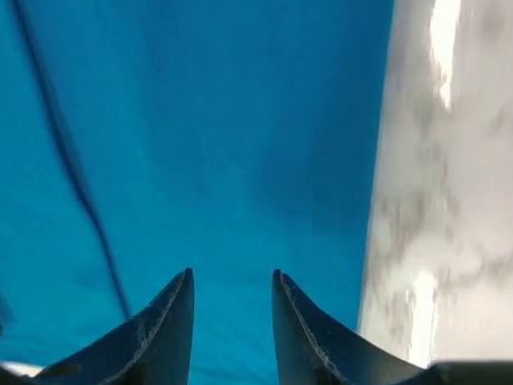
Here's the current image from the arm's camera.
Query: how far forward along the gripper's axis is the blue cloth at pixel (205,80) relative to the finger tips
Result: 5.2 cm
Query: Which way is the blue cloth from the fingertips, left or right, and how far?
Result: left: 0.8 cm
